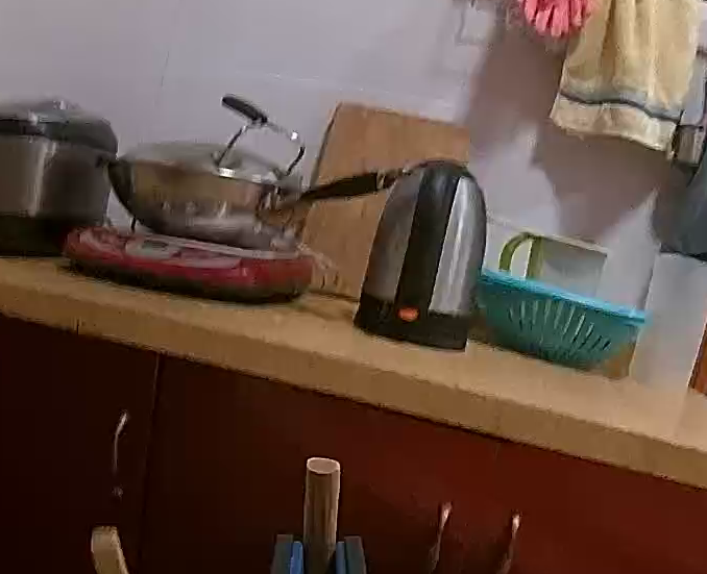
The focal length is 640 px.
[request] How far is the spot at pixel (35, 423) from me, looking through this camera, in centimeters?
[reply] Maybe 68.5cm.
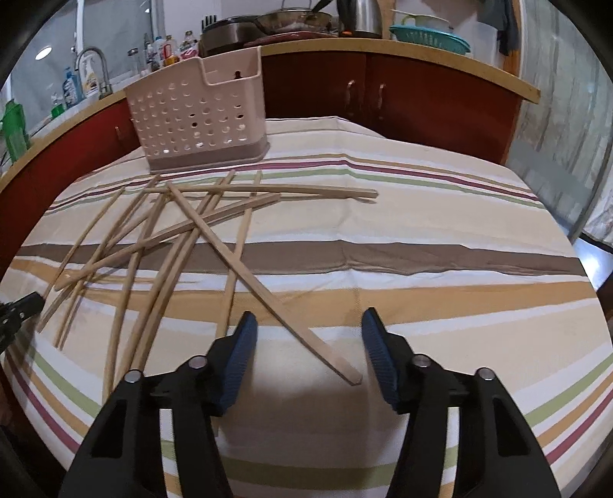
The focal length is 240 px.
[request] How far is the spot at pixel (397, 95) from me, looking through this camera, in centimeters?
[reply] Maybe 43.3cm.
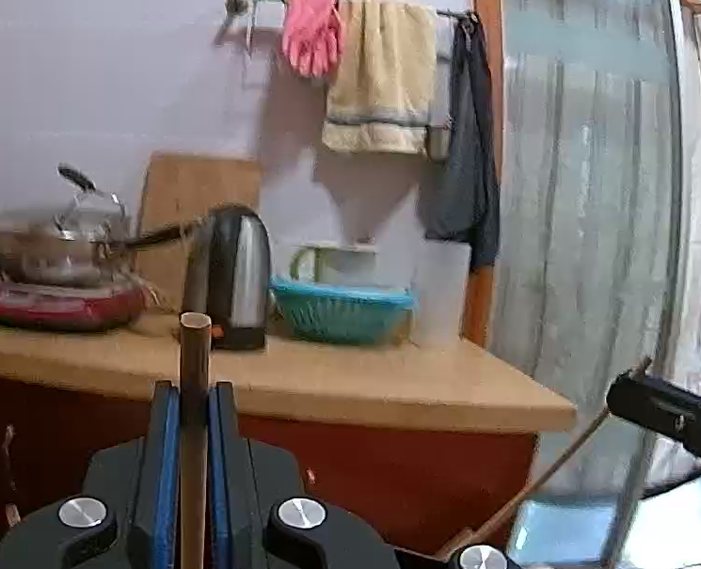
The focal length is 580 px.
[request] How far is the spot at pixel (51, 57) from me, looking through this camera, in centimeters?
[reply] Maybe 119.3cm.
